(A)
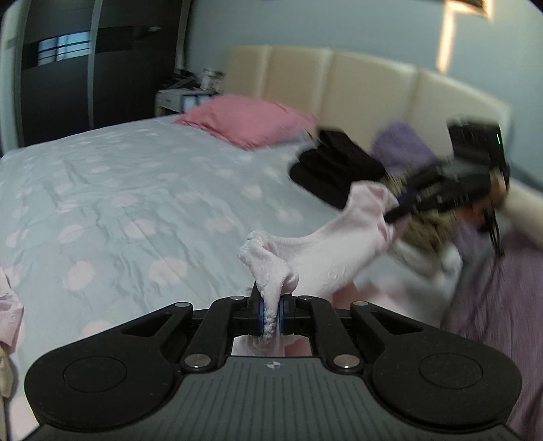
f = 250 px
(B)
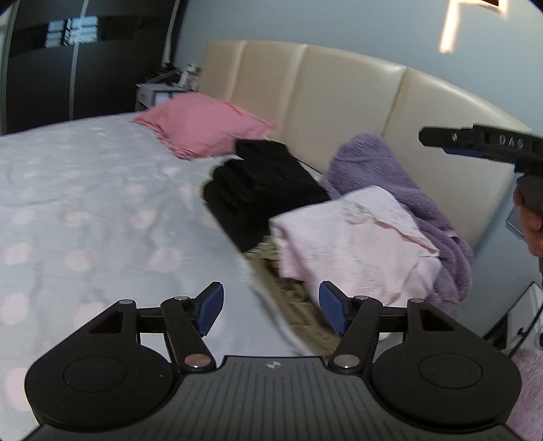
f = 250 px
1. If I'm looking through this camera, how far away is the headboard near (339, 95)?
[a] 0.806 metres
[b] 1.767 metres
a
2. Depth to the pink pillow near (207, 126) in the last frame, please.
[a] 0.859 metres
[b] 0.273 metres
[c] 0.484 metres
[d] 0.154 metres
a
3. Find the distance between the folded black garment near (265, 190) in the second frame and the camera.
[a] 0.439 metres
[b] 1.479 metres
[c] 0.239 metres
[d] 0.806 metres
a
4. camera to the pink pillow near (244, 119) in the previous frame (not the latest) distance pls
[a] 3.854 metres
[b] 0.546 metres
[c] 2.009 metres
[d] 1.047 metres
d
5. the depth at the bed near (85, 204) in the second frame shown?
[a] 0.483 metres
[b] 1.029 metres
a
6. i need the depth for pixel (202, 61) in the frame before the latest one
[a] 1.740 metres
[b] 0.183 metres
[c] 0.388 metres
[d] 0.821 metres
a
